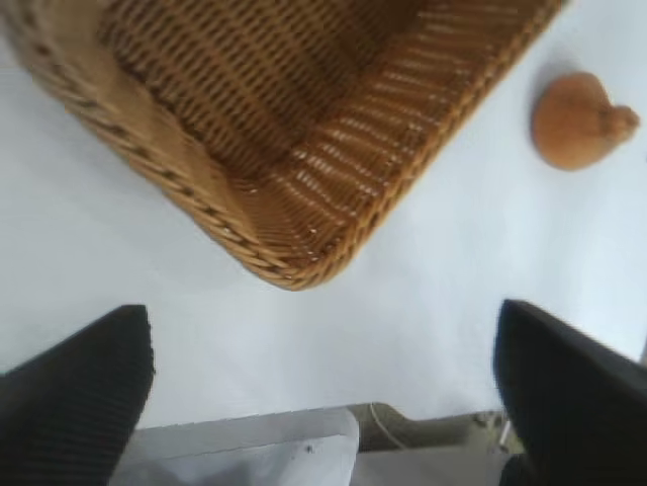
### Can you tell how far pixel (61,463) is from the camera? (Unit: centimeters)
7.8 centimetres.

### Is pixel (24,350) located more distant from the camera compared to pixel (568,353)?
Yep.

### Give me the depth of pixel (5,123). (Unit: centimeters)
26.8 centimetres.

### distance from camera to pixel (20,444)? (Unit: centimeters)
6.8 centimetres.

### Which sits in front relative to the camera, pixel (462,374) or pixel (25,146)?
Pixel (25,146).

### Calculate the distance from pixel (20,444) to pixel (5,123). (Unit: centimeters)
24.9 centimetres.

